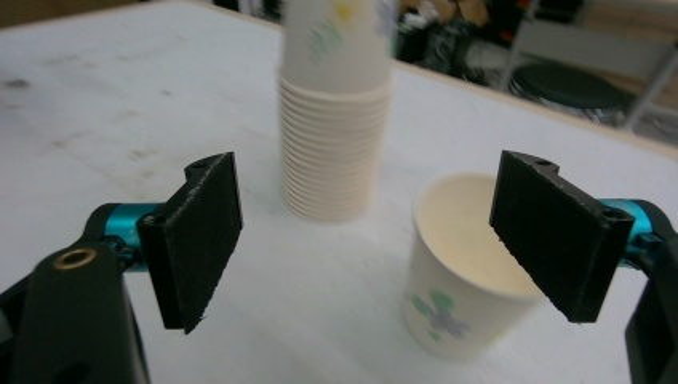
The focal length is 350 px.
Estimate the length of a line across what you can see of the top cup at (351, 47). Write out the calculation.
True size: about 5.6 cm
Edge pixels: (285, 47), (389, 47)
Size in the image = 389 - 285 = 104 px
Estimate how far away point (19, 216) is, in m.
0.24
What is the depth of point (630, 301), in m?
0.23
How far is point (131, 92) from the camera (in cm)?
37.9
